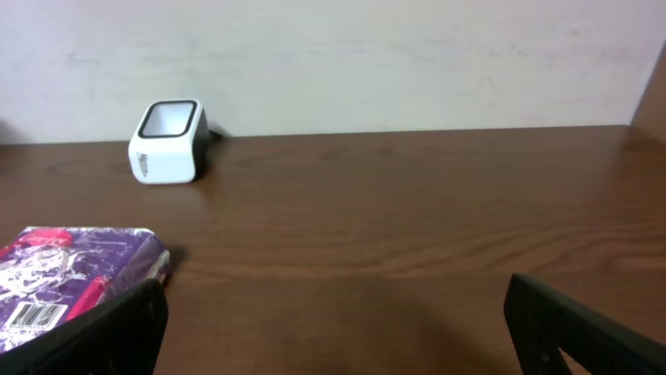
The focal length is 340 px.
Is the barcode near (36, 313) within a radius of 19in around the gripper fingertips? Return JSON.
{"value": true}
